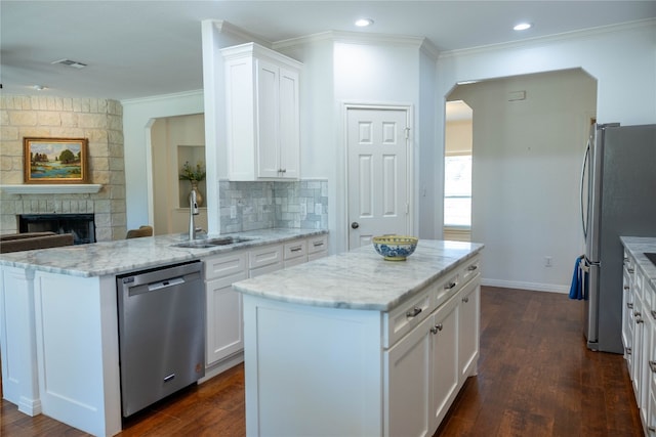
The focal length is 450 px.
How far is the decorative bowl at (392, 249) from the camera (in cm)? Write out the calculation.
Endpoints: (372, 242), (417, 242)
Physical span: about 23.6 cm
Span in pixels = 417 - 372 = 45 px
Distance = focal length * physical span / span in pixels = 450 * 23.6 / 45 = 236.0 cm
